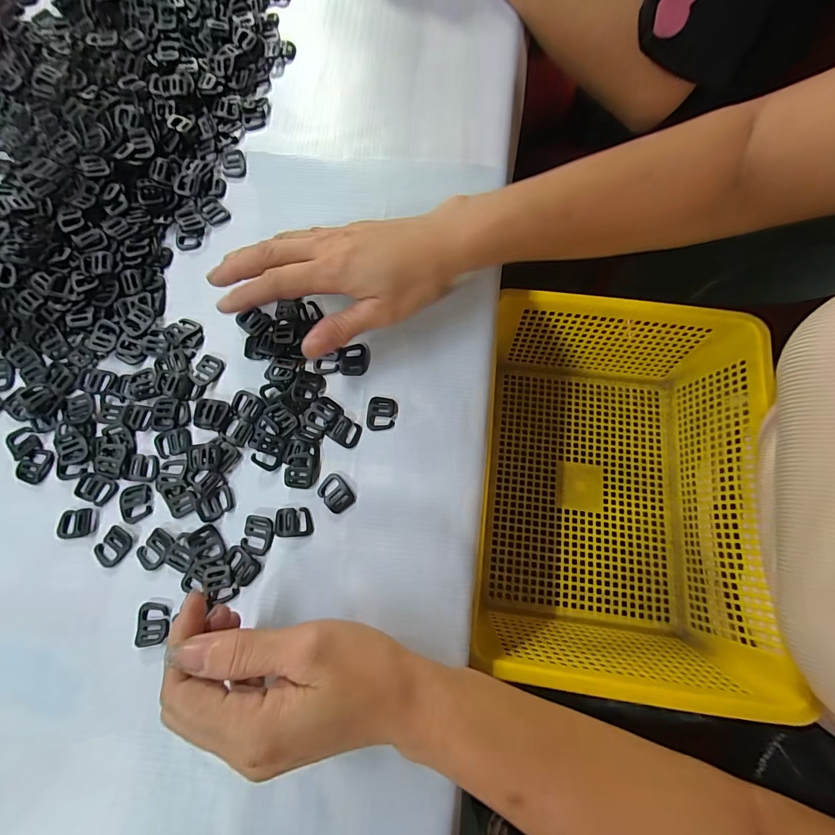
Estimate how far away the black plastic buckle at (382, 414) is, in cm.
25.9
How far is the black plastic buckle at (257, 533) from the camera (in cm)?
24.3
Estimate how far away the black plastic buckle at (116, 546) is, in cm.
24.4
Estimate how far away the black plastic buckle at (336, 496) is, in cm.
24.8
